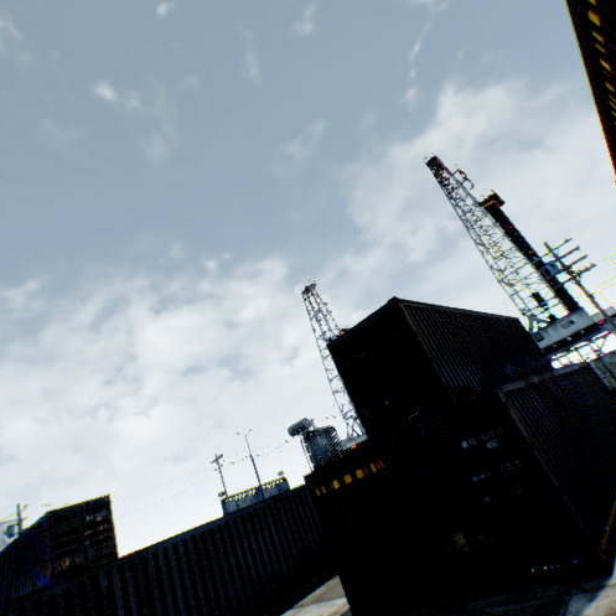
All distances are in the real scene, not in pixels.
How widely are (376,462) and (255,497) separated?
160ft

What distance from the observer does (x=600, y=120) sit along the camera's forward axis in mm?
6762

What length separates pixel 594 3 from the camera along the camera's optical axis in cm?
387

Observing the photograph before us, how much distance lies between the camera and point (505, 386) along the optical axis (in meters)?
7.96

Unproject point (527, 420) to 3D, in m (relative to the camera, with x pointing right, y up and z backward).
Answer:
(4.08, -2.09, -7.74)

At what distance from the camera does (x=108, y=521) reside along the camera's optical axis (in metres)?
18.1

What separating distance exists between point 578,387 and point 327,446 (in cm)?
2063

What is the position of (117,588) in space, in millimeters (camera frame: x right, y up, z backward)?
(-4606, -6669, -9670)

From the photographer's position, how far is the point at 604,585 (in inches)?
237

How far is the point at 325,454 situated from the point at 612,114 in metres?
27.7

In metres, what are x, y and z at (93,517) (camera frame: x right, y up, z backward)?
(-9.62, -9.28, -17.79)

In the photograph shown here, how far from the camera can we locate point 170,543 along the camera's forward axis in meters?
11.0

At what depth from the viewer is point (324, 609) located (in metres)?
10.7

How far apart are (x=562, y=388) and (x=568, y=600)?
20.9 ft

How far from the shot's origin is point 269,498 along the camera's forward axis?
13.9 meters

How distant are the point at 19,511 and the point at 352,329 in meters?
31.8

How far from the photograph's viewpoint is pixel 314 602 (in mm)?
11742
